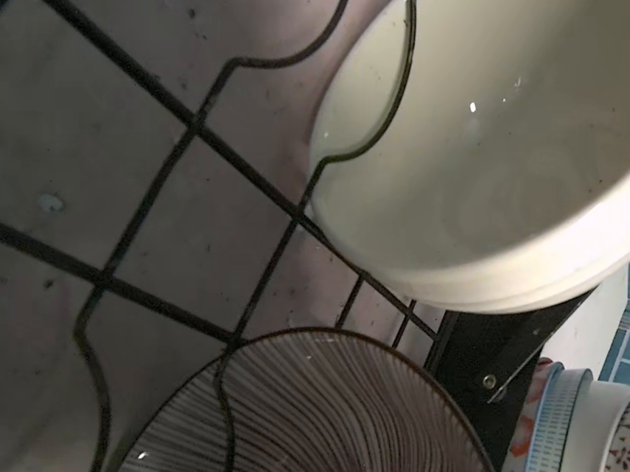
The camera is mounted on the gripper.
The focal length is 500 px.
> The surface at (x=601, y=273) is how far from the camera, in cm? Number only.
10.4
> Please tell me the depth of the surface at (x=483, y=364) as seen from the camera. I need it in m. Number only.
0.198
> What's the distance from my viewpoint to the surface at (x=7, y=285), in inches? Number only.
5.0
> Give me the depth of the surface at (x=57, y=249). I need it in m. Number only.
0.132
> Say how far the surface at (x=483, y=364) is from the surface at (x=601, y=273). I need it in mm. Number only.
104
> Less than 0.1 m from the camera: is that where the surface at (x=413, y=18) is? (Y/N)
N
